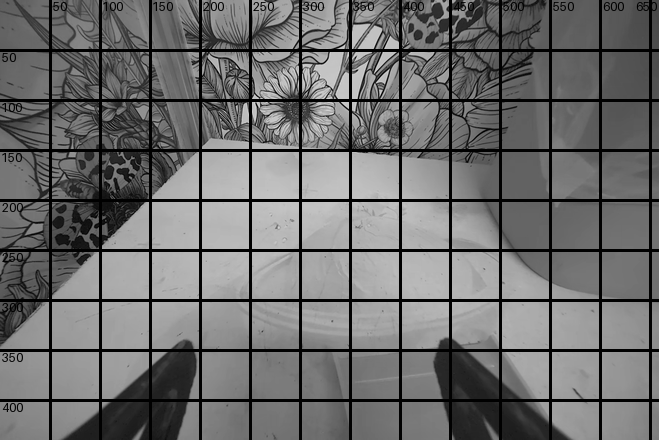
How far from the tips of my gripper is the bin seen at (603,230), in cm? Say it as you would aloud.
Twenty-six centimetres.
